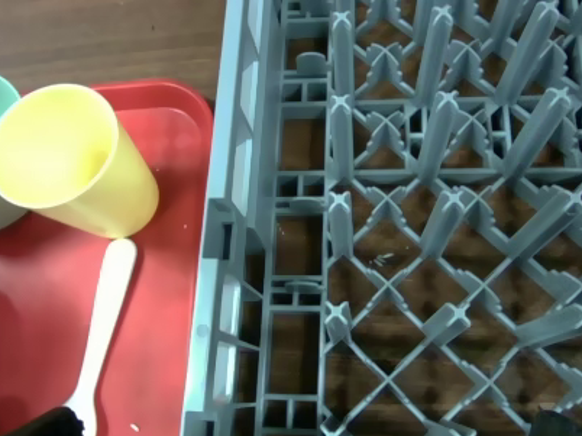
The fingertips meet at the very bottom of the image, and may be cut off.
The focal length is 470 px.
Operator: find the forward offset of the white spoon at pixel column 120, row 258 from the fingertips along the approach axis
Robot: 21.5 cm
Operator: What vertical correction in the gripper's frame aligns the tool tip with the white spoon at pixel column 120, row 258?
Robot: 6.0 cm down
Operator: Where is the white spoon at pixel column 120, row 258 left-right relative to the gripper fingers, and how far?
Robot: 12.5 cm left
